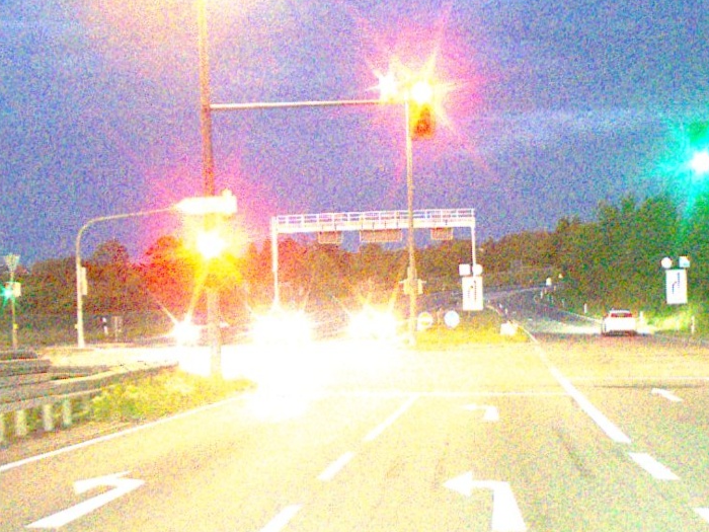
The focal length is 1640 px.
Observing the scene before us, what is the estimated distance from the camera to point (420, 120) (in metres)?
38.3

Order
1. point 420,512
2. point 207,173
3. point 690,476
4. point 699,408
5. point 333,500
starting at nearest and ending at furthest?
1. point 420,512
2. point 333,500
3. point 690,476
4. point 699,408
5. point 207,173

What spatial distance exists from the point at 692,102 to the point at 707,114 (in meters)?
0.54

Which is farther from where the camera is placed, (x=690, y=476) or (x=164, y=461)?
(x=164, y=461)

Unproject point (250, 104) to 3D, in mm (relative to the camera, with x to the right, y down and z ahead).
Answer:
(-2391, -3581, 38743)

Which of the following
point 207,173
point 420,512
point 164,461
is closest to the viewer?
point 420,512

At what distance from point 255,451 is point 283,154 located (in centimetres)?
1862

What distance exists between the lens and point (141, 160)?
1508 inches

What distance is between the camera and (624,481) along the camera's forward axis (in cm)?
1631

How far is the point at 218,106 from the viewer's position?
38535 mm

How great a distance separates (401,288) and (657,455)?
53254 millimetres

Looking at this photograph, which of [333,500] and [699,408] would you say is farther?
[699,408]

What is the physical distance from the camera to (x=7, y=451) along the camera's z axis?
68.3ft

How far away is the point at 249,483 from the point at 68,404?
10.2 m

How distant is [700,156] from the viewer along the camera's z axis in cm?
4483

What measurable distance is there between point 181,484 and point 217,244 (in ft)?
73.3

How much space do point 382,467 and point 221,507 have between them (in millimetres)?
4096

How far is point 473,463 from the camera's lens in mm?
18476

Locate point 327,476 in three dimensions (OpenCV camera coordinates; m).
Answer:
(-0.27, 2.07, 16.81)

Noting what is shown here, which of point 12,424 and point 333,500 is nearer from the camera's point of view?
point 333,500

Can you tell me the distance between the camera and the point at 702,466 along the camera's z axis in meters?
17.9

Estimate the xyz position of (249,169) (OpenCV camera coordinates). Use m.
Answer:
(-2.40, -2.11, 38.44)

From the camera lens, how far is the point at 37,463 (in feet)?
60.5
